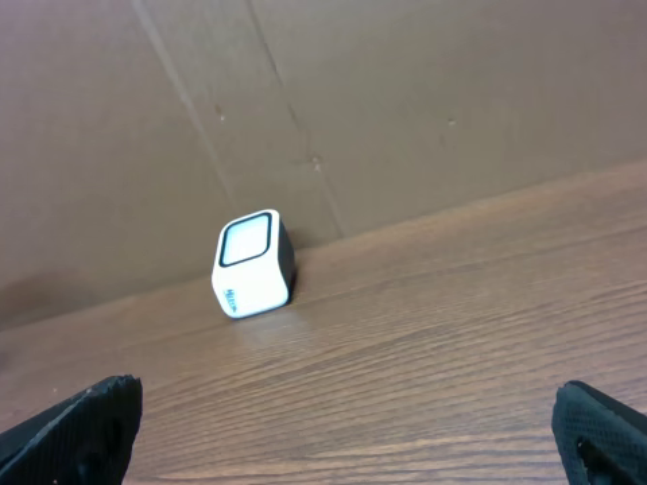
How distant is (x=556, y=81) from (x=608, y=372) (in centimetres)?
36.6

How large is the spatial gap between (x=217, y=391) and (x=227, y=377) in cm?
1.8

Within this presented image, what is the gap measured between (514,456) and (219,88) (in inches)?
21.25

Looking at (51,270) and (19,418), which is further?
(51,270)

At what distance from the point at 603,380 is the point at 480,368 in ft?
0.275

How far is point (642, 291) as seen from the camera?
13.24 inches

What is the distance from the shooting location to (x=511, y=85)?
517 mm

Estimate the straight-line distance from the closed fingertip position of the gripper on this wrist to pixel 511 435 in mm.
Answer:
232

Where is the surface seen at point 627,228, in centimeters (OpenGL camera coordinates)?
(30.0, 1.4, -41.3)

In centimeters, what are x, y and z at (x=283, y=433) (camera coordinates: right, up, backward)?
(-3.2, -15.4, -35.5)

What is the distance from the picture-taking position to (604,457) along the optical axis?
7.5 cm

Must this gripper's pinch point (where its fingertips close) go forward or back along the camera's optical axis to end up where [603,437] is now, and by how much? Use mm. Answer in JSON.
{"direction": "back", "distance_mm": 21}

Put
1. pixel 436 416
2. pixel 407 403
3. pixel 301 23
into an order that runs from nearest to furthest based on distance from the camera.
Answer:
1. pixel 436 416
2. pixel 407 403
3. pixel 301 23

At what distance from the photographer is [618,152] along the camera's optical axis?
52.6 cm

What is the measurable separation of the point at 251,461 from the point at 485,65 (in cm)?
48.9

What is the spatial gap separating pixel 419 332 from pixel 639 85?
1.302ft

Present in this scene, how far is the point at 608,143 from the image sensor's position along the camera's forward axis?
524mm

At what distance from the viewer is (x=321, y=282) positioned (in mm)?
561

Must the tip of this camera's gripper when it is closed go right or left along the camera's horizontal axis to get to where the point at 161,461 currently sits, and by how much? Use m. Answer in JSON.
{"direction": "left", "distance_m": 0.144}

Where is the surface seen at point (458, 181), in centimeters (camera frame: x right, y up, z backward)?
(18.5, 8.3, -58.5)

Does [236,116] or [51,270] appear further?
[51,270]

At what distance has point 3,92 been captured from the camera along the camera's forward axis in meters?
0.666

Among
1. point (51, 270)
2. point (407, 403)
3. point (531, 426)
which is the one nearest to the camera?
point (531, 426)

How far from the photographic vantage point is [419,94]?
0.544 metres

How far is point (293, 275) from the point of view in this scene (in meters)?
0.587

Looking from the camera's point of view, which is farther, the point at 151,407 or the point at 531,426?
the point at 151,407

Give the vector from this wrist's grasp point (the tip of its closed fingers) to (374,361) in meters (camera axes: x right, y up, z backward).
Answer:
(0.041, -0.072, -0.294)
